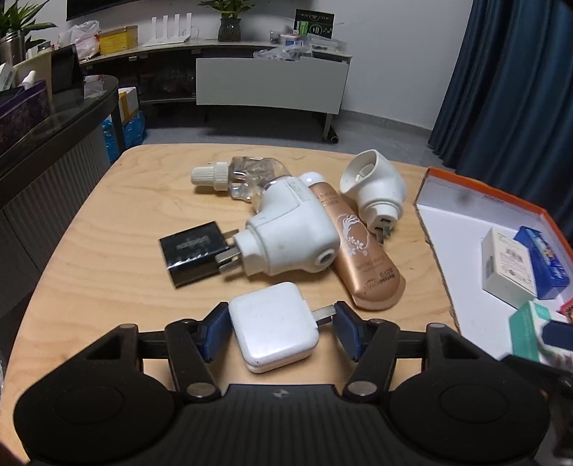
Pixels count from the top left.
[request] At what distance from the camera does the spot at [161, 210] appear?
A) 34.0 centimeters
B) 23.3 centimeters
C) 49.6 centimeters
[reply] B
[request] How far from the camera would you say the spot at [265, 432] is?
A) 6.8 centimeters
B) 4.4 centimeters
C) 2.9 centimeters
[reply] B
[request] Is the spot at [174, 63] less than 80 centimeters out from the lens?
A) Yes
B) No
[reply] B
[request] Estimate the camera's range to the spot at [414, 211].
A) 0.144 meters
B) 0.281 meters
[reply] B
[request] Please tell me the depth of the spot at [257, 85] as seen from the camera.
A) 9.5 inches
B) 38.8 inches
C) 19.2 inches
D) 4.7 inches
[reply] B
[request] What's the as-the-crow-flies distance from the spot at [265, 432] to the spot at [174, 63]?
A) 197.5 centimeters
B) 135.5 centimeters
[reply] B
